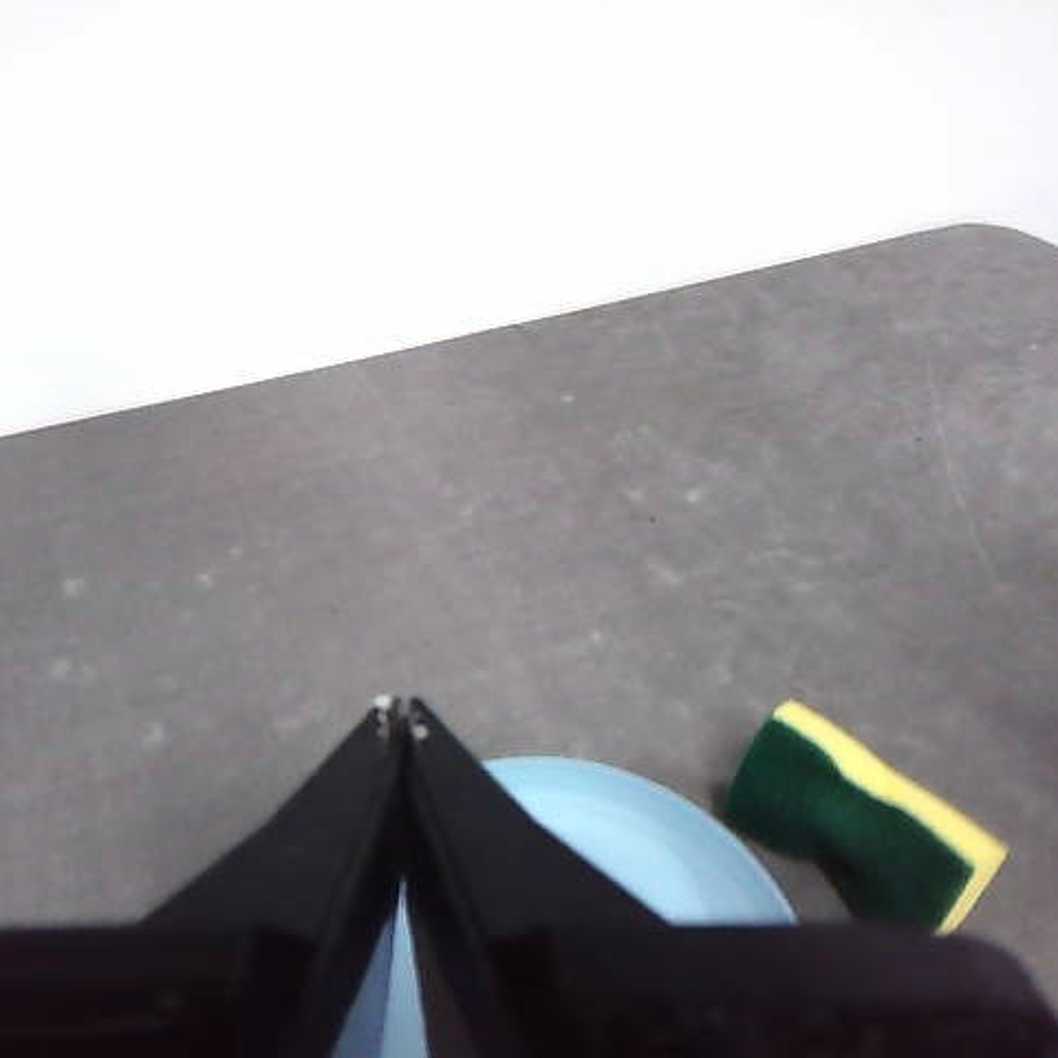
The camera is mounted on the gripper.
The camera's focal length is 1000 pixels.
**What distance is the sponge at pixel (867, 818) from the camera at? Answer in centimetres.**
43.5 centimetres

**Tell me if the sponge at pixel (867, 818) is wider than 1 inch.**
Yes

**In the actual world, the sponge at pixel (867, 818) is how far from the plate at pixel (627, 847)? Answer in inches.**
4.1 inches

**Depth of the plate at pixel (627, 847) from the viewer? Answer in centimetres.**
46.9 centimetres

